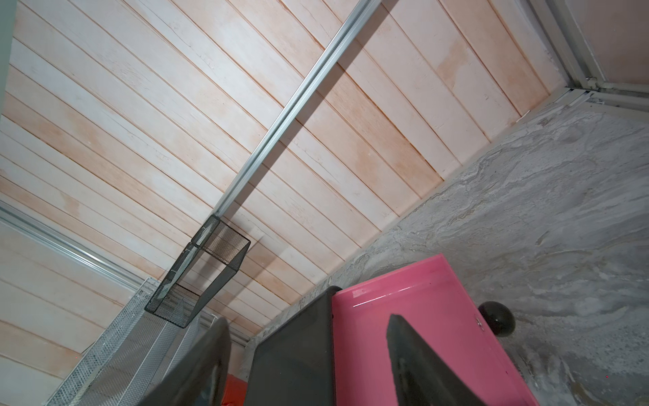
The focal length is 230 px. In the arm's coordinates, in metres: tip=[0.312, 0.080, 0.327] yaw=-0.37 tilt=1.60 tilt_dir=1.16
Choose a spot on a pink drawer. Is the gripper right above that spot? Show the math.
Pink drawer: pixel (421, 316)
Spot straight below the gripper: below the image
Gap right in the image ~ -0.037 m
Gap up in the image ~ 0.147 m
Image right, in the arm's axes = (cos(yaw), sin(yaw)) = (cos(-0.37), sin(-0.37)) = (0.932, -0.362)
Image up, in the arm's axes = (-sin(yaw), cos(yaw)) = (0.362, 0.932)
Move = gap right * image right + gap up * image up = -0.037 * (0.932, -0.362) + 0.147 * (0.362, 0.932) = (0.019, 0.150) m
Goal = tip + move = (0.312, 0.080) + (0.019, 0.150) = (0.331, 0.230) m
Length of the move = sqrt(0.019**2 + 0.150**2) = 0.151 m
Lined up (within 0.02 m)? 0.151 >= 0.02, so no
